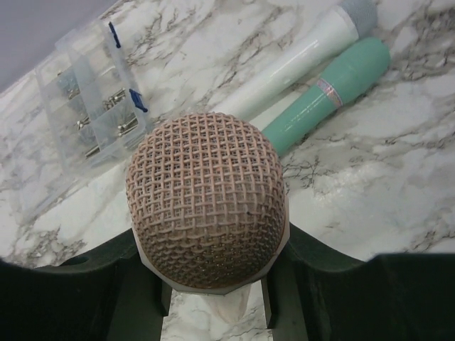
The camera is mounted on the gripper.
What would you say the width of the peach plastic microphone @ (x=207, y=202) is (centimeters)? Leave out the unit. Answer: 5.5
Next: the peach plastic microphone @ (x=207, y=202) or the mic @ (x=350, y=20), which is closer to the camera? Answer: peach plastic microphone
